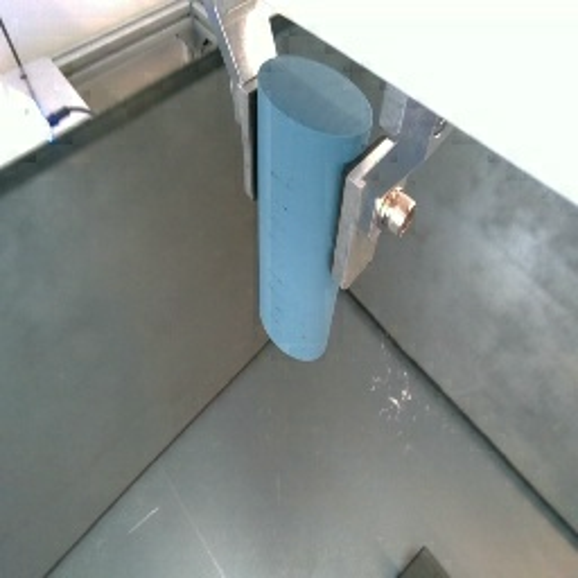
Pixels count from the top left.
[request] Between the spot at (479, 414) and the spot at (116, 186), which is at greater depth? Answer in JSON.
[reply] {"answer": "spot at (479, 414)"}
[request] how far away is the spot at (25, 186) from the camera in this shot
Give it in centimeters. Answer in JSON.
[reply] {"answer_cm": 26.3}
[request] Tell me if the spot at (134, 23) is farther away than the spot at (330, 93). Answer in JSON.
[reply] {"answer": true}
